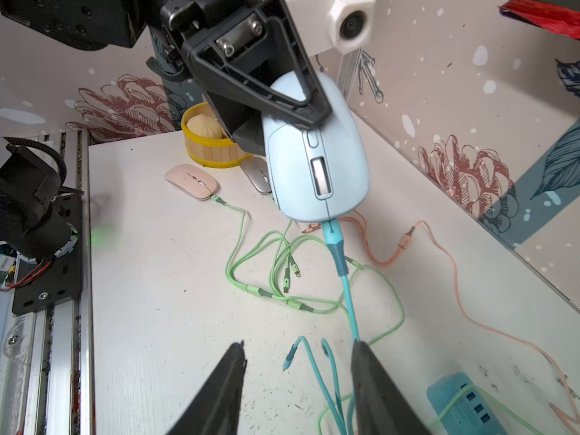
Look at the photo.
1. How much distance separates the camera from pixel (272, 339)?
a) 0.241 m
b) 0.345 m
b)
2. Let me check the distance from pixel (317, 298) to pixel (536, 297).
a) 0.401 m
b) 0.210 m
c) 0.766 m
a)
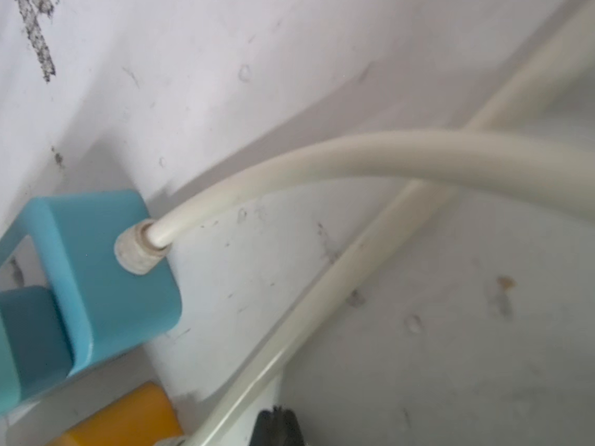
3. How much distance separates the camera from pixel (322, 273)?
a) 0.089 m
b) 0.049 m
a)
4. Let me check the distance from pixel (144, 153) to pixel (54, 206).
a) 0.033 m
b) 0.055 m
a)
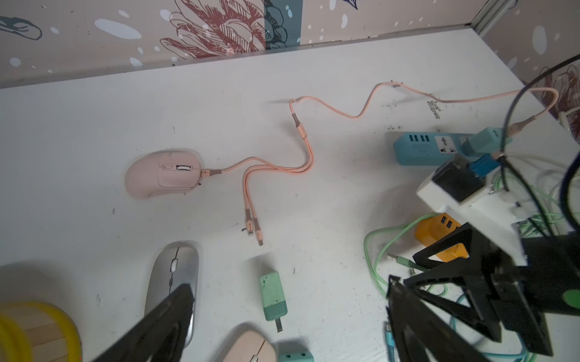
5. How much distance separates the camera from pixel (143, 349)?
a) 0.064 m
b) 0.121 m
a)
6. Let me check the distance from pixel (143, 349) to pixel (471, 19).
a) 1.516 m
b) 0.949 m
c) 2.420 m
b)
